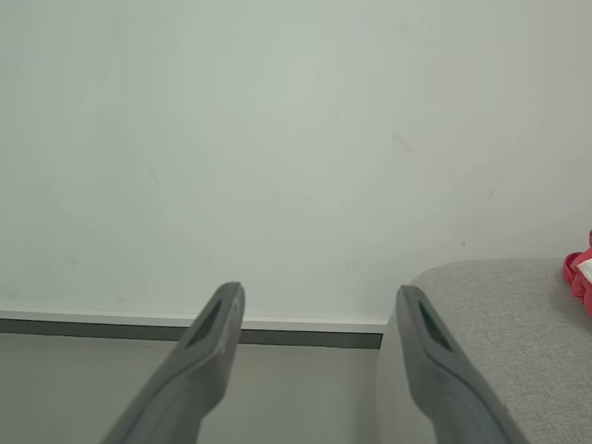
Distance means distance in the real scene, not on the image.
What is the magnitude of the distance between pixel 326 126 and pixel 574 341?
0.474m

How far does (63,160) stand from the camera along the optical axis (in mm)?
728

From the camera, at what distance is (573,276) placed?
13.77 inches

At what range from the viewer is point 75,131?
2.315 ft

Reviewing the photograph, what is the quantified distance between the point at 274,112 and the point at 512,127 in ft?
1.254

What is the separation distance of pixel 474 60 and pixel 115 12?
0.541 metres

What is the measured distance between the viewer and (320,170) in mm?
677

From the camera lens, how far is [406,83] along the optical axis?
61.1 centimetres

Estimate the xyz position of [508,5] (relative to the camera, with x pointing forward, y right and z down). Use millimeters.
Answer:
(557, 300, -306)

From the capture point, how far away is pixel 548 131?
60.7cm

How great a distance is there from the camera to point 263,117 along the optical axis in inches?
25.89

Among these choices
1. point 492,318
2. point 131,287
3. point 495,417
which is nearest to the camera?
point 495,417

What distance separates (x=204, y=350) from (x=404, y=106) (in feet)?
1.996

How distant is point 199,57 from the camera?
2.095ft

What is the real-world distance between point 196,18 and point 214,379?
64.3 cm

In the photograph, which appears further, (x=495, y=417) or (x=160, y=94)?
(x=160, y=94)

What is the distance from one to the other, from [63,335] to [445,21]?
3.169 feet

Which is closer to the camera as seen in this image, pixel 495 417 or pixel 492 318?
pixel 495 417

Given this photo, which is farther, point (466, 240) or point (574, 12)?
point (466, 240)

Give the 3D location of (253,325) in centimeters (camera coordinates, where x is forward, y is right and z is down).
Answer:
(80.3, -9.2, 21.7)

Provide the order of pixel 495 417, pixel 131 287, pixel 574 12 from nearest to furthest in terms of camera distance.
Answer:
pixel 495 417, pixel 574 12, pixel 131 287

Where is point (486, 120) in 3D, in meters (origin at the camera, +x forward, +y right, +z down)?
(0.613, 0.301, -0.161)

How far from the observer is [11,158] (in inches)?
29.06
